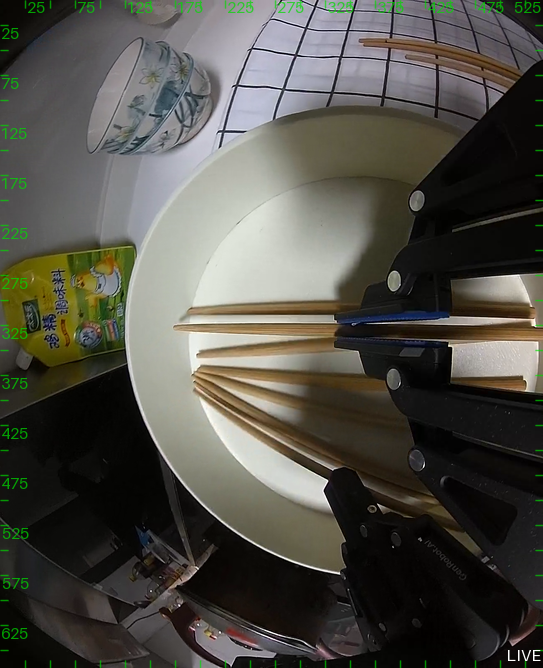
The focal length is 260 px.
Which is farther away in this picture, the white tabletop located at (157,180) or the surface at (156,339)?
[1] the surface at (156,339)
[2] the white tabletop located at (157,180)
[2]
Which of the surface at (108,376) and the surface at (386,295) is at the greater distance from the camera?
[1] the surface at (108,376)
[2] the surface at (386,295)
[1]
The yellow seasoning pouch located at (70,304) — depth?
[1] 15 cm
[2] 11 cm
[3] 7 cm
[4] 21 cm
[4]
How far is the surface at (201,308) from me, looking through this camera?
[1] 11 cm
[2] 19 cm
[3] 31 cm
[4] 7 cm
[2]
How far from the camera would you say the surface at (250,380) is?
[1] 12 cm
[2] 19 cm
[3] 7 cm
[2]
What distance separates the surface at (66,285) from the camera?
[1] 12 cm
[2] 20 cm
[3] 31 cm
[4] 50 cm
[2]
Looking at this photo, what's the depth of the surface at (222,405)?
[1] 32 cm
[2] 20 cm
[2]
